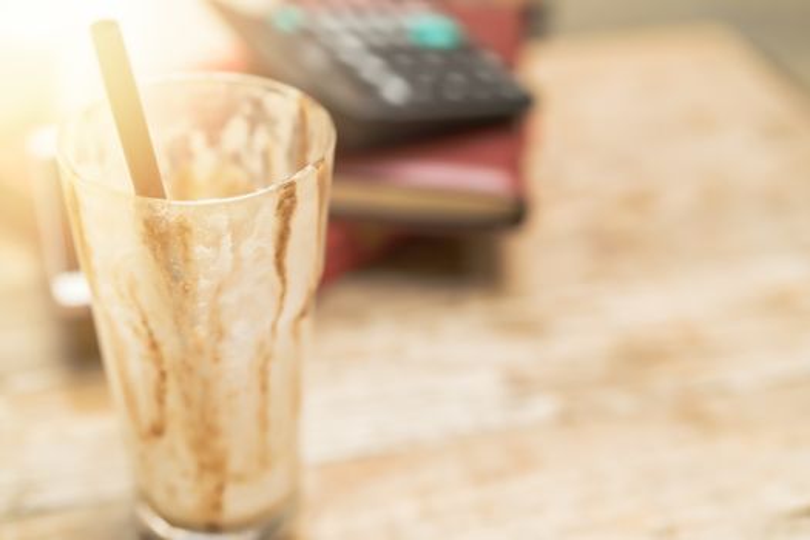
Compute the depth of the glass rim in camera coordinates.
1. 92.2cm 2. 46.2cm 3. 23.2cm
2. 46.2cm
Give the depth of the surface at (x=749, y=259) relative to the camera.
1. 64.8cm 2. 33.6cm 3. 124.8cm 4. 17.4cm
1. 64.8cm
What distance is the surface at (x=340, y=355) from the camera at?
1. 24.2cm 2. 37.3cm 3. 88.4cm 4. 57.4cm
4. 57.4cm
